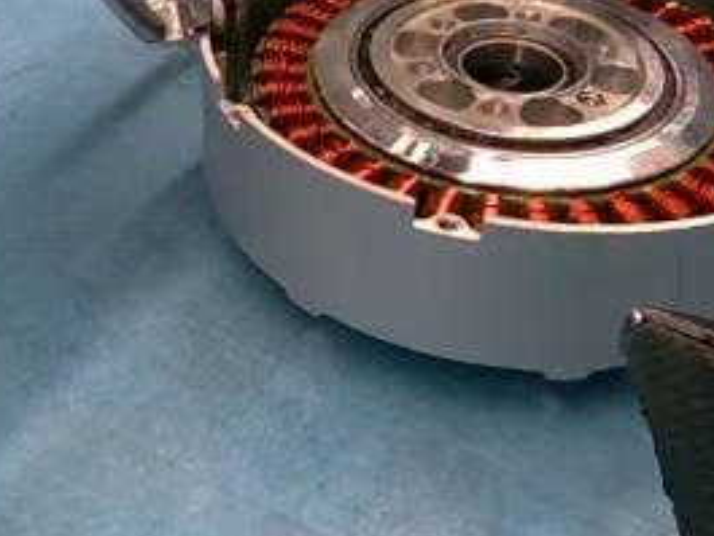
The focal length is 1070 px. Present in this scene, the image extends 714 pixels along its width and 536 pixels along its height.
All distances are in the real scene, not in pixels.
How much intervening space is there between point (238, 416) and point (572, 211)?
0.051 metres

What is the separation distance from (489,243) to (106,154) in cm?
8.2

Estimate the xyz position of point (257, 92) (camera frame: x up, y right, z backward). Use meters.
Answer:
(0.026, -0.015, -0.155)

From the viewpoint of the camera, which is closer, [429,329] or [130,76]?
[429,329]

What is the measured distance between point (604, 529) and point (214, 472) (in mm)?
49

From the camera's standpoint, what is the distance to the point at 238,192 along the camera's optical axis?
14.9 centimetres

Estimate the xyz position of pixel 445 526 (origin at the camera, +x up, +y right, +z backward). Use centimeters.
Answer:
(-3.2, 1.0, -13.3)

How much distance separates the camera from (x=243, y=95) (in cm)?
15.7

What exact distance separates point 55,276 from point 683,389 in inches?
3.82

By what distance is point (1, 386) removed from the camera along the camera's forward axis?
141 mm

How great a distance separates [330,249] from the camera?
0.141m

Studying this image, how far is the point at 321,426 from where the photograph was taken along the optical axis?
142 mm

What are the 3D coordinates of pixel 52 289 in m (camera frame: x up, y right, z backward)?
(-0.003, -0.047, -0.157)

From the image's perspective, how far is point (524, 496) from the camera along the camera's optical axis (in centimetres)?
13.8

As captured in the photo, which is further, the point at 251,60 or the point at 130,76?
the point at 130,76

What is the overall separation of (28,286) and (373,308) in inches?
2.13

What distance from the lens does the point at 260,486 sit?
13.4cm

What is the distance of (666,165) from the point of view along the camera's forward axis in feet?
0.489

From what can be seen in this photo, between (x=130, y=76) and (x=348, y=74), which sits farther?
(x=130, y=76)

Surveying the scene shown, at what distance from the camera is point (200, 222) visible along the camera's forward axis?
17.3 centimetres

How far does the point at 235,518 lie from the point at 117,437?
2.0 centimetres
